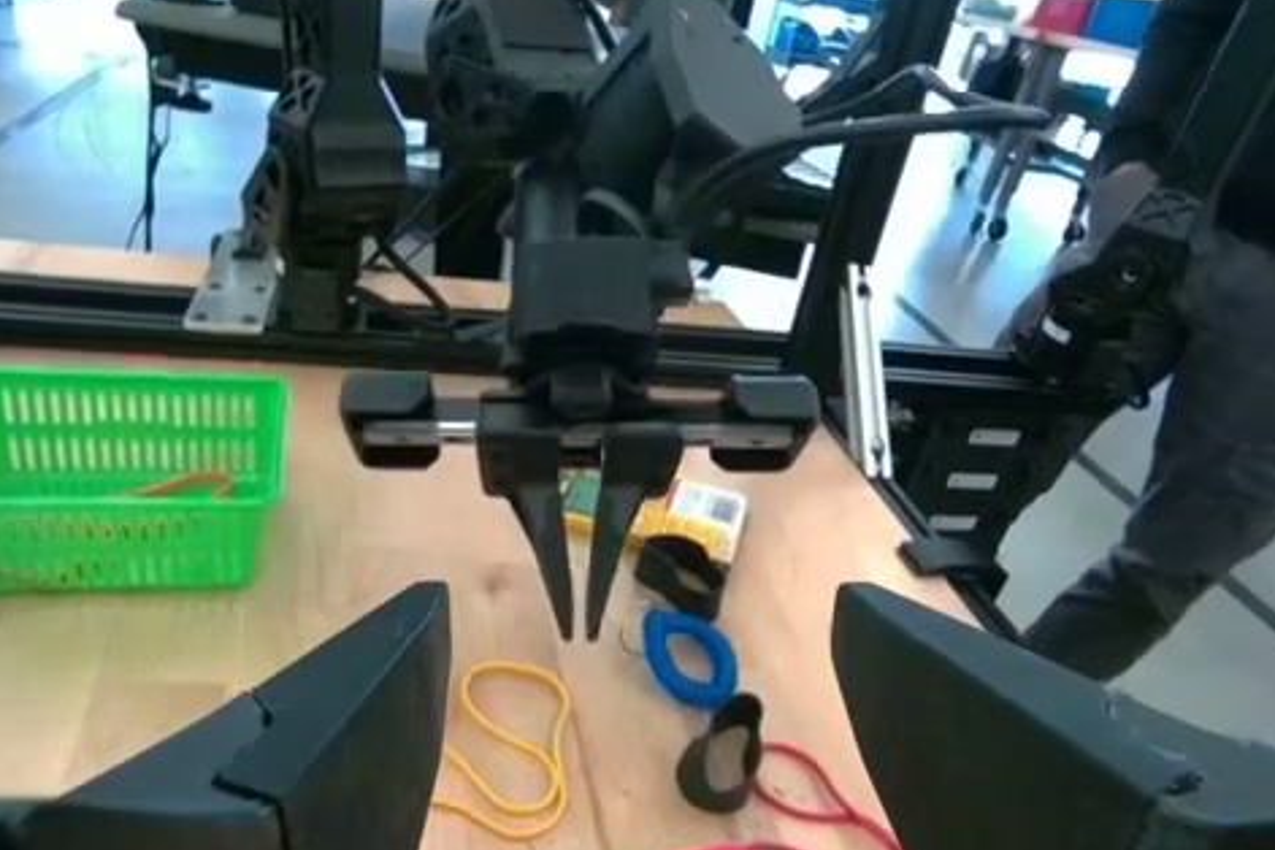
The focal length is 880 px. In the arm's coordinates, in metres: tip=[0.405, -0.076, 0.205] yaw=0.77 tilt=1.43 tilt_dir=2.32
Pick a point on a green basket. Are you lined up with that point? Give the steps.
Green basket: pixel (31, 458)
Going straight down, the gripper lands: below the picture
Error right in the picture ≈ -0.256 m
Error up in the picture ≈ 0.297 m
Picture right, in the arm's axes = (cos(yaw), sin(yaw)) = (cos(0.77), sin(0.77)) = (0.718, 0.696)
Picture up, in the arm's axes = (-sin(yaw), cos(yaw)) = (-0.696, 0.718)
Move = error right × picture right + error up × picture up = -0.256 × (0.718, 0.696) + 0.297 × (-0.696, 0.718) = (-0.391, 0.035) m
Target = tip + move = (0.405, -0.076) + (-0.391, 0.035) = (0.014, -0.041) m
Length of the move = √((-0.391)² + 0.035²) = 0.393 m
Lined up (within 0.02 m)? 0.393 ≥ 0.02, so no
